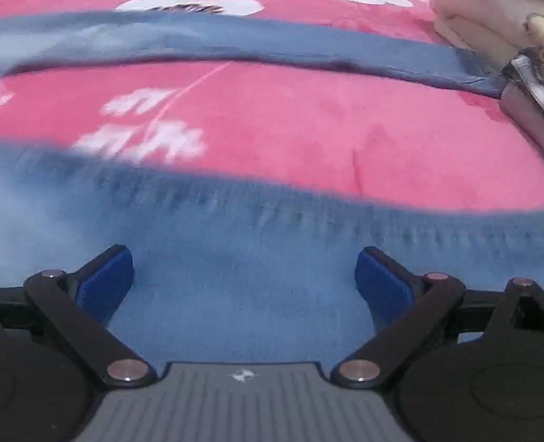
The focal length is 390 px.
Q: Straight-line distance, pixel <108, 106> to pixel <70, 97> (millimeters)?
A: 41mm
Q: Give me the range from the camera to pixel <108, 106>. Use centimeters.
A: 24.3cm
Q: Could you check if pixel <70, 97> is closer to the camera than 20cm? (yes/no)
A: No
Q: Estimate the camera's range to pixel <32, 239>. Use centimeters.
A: 15.1cm
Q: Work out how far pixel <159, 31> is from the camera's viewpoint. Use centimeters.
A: 36.2cm
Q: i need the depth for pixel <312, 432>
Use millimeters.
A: 49mm
